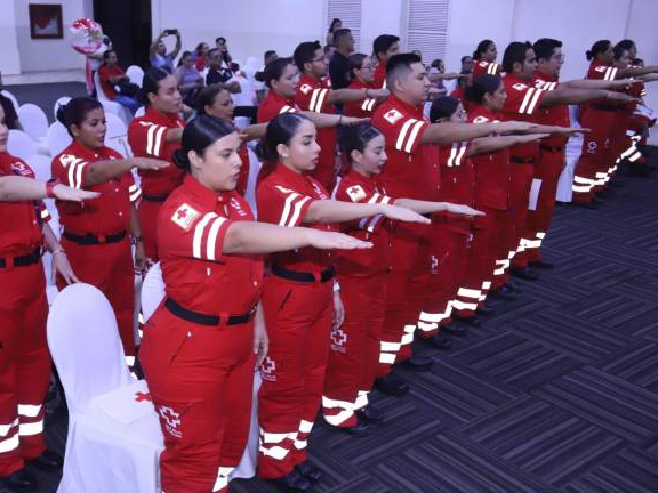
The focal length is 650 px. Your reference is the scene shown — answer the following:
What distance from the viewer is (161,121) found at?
375 cm

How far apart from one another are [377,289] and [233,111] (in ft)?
5.57

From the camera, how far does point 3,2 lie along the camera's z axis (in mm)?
15411

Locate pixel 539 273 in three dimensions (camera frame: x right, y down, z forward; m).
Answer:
(1.78, 0.23, 5.66)

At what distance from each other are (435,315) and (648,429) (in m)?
1.32

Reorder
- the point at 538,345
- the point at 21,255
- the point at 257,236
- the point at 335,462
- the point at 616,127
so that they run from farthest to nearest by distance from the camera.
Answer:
the point at 616,127 > the point at 538,345 > the point at 335,462 > the point at 21,255 > the point at 257,236

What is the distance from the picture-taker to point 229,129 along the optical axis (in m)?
2.08

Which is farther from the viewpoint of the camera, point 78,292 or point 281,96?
point 281,96

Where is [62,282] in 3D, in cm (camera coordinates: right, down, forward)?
(-133, 18, 319)

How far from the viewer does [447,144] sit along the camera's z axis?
3.53 metres

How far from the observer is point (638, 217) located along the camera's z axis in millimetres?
7314

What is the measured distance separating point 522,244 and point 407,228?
2488mm

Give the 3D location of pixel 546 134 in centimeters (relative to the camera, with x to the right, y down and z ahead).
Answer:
(123, -64, 380)

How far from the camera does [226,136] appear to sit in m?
2.07

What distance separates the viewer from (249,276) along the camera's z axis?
2091mm

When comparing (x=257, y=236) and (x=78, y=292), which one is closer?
(x=257, y=236)

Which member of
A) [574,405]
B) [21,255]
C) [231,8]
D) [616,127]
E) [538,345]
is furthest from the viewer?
[231,8]

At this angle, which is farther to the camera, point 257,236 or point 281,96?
point 281,96

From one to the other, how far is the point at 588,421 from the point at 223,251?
258 centimetres

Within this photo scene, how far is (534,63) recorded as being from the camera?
4.84 metres

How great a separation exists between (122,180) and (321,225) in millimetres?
1207

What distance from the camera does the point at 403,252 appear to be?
340 centimetres

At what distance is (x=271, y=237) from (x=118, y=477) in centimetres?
125
